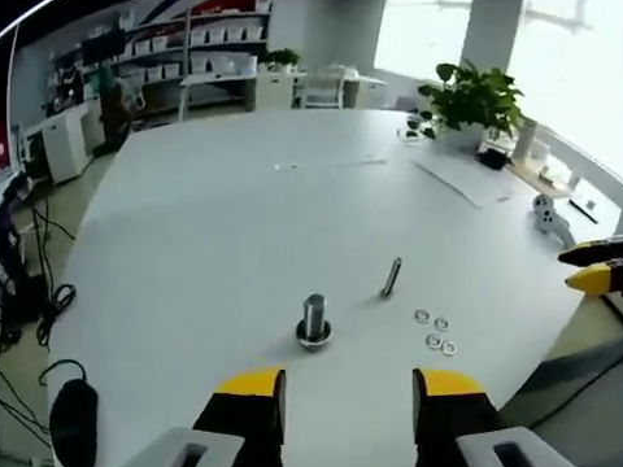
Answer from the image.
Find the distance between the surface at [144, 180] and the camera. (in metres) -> About 0.547 metres.
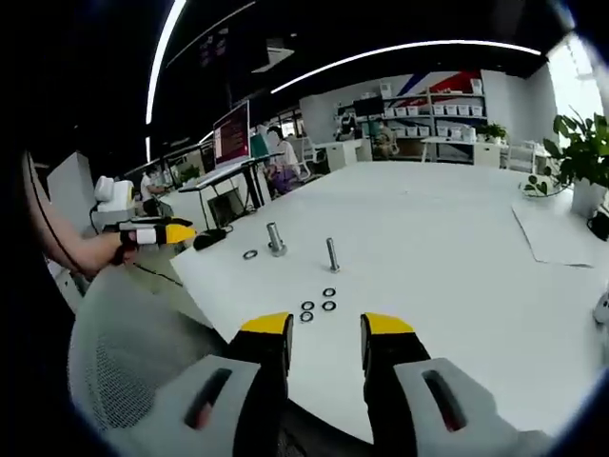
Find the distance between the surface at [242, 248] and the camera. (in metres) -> About 0.467 metres.
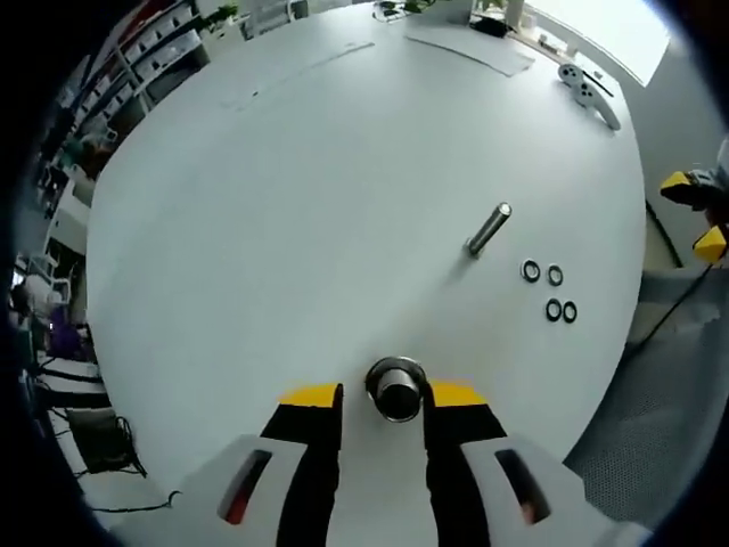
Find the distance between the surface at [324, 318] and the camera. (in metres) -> About 0.167 metres.
